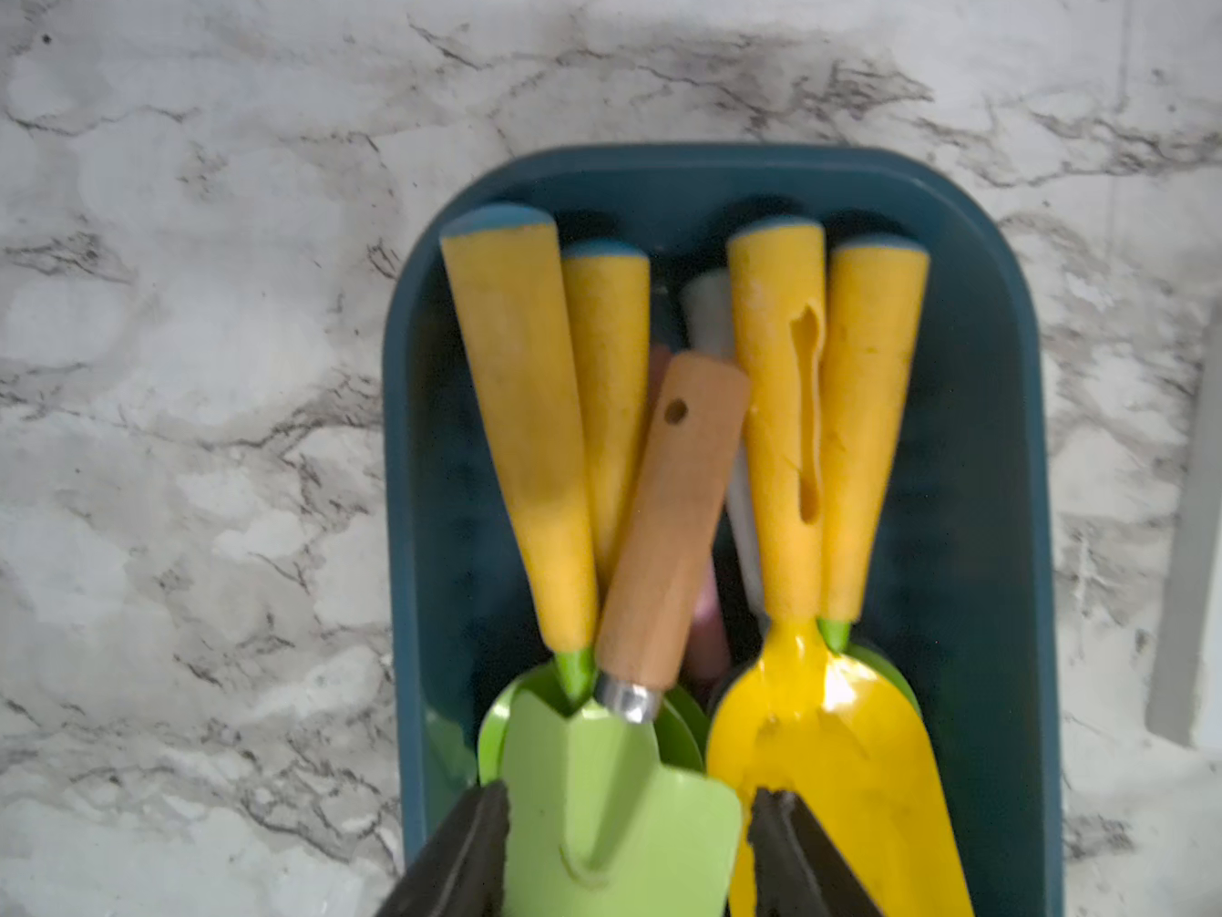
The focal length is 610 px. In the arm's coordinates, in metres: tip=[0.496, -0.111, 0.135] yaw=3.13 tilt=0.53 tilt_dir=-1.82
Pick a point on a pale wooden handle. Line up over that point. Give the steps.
Pale wooden handle: pixel (706, 390)
Spot straight below the gripper: (594, 693)
Gap right in the picture ≈ 0.029 m
Gap up in the picture ≈ 0.072 m
Picture right, in the arm's axes = (cos(yaw), sin(yaw)) = (cos(3.13), sin(3.13)) = (-1.000, 0.012)
Picture up, in the arm's axes = (-sin(yaw), cos(yaw)) = (-0.012, -1.000)
Move = gap right × picture right + gap up × picture up = 0.029 × (-1.000, 0.012) + 0.072 × (-0.012, -1.000) = (-0.030, -0.072) m
Target = tip + move = (0.496, -0.111) + (-0.030, -0.072) = (0.466, -0.183) m
Length of the move = √((-0.030)² + (-0.072)²) = 0.078 m
Lined up to begin with (within 0.02 m)? 0.078 ≥ 0.02, so no
